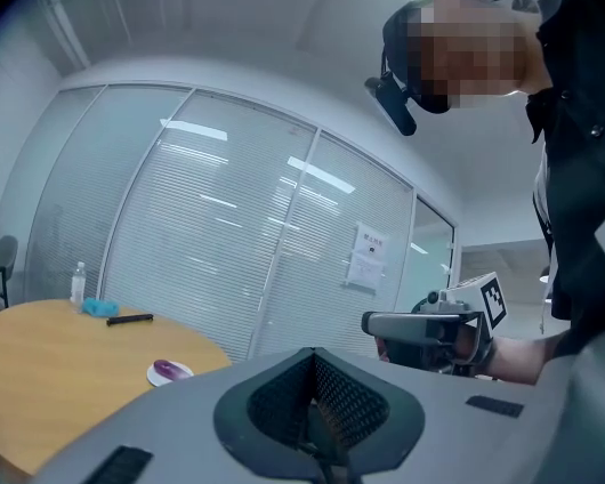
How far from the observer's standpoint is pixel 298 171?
47.43 inches

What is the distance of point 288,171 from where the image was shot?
1.183m

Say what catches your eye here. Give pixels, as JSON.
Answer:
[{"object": "round wooden table", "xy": [38, 363]}, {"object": "bottle", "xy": [78, 281]}, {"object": "small white plate", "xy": [158, 378]}]

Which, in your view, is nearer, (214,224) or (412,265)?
(214,224)

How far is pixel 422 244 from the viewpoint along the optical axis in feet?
5.130

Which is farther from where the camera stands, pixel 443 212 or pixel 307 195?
pixel 443 212

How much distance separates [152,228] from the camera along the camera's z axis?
88.3 cm

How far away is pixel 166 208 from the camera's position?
0.923 meters

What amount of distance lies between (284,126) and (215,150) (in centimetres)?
55.5

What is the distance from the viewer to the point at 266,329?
100.6 centimetres

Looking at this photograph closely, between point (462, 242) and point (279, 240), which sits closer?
point (279, 240)

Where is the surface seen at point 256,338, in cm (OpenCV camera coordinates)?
(-30.1, 60.8, 97.1)

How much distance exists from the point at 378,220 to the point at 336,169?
54.5 cm

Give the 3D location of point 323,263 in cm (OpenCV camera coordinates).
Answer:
(14.7, 14.6, 117.4)

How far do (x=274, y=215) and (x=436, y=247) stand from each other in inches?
70.90

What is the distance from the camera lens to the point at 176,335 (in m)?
0.688

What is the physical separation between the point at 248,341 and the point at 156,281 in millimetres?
683

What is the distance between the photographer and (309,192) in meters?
1.212
